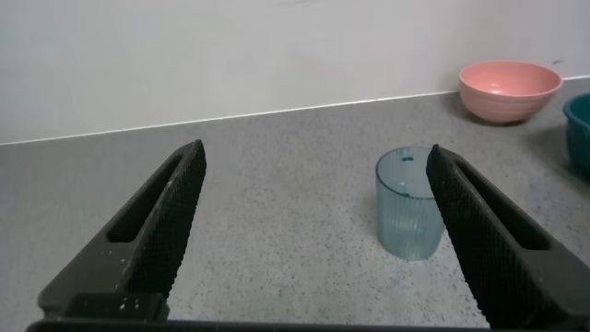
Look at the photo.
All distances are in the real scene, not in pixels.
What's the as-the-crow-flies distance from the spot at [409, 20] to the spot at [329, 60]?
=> About 16.7 cm, straight-line.
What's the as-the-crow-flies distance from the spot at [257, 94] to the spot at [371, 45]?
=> About 25.9 cm, straight-line.
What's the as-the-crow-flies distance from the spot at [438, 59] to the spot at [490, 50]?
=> About 10.1 cm, straight-line.
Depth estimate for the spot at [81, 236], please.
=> Around 45.5 cm.
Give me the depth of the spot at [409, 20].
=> 56.9 cm from the camera.
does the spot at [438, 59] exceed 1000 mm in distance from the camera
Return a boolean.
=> false
